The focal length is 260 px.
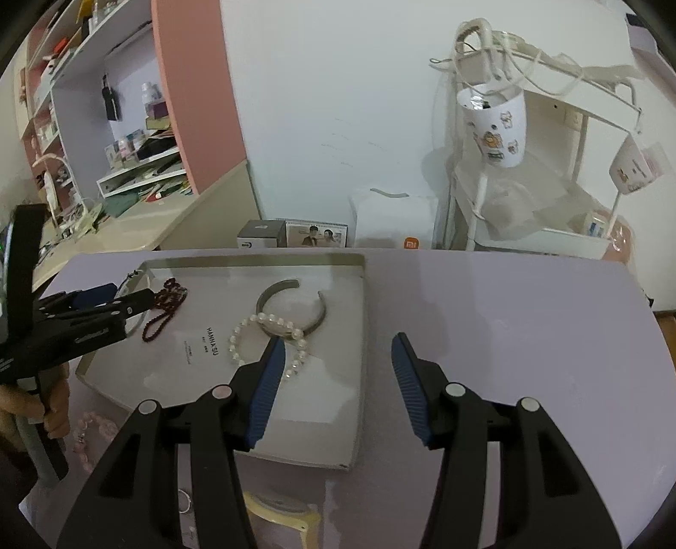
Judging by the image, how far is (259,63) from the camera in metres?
0.50

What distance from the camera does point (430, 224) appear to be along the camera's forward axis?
660 millimetres

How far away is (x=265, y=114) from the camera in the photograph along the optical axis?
604 mm

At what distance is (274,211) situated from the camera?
822 mm

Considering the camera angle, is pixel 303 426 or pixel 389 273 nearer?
pixel 303 426

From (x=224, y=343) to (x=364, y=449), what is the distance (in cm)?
15.2

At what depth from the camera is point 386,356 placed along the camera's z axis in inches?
7.88

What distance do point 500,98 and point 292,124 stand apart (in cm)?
54.0

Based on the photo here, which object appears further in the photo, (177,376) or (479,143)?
(479,143)

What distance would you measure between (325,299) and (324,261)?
0.04 metres

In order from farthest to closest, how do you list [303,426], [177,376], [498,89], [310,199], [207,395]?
[310,199] → [498,89] → [177,376] → [303,426] → [207,395]

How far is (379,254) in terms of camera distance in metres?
0.29

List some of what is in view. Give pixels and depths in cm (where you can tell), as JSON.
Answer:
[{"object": "small ring", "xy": [184, 503]}, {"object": "pink bead bracelet", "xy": [89, 428]}, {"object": "white rack", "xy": [553, 189], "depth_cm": 31.2}, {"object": "pale yellow band", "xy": [292, 515]}]

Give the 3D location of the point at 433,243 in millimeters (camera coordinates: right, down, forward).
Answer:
(266, -87, 701)

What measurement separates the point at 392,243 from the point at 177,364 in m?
0.60

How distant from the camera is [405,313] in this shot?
229mm

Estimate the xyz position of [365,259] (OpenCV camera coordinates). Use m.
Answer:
(0.026, -0.014, 0.248)

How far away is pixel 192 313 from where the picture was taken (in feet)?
0.82
